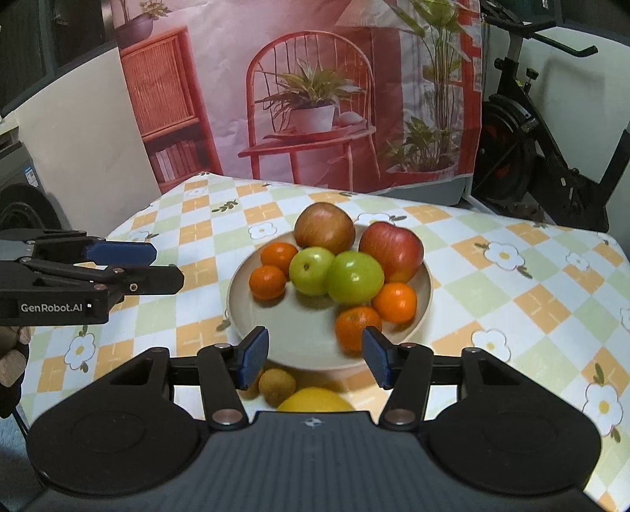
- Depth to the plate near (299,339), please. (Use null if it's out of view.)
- approximately 25.3 cm
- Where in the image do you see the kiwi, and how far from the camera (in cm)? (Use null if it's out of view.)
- (278,386), 20.1 cm
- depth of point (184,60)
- approximately 61.4 cm
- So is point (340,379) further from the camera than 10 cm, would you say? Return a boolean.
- true
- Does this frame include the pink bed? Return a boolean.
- false
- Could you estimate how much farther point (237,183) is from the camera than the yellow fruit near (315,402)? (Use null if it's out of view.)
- approximately 40.7 cm
